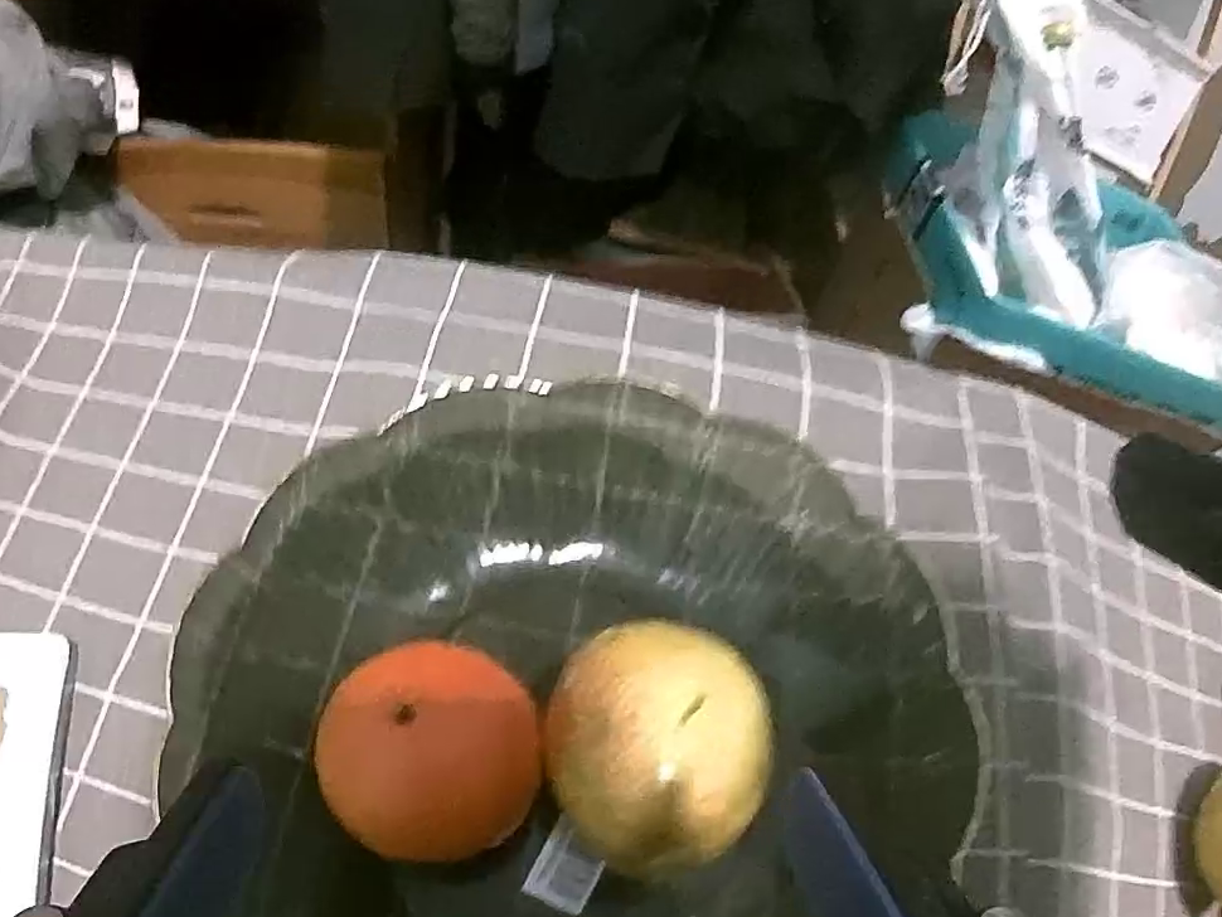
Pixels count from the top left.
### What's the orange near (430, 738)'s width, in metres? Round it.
0.06m

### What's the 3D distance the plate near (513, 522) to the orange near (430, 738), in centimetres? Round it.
11cm

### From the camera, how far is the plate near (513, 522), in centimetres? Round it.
28cm

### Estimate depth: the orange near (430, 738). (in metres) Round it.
0.20m

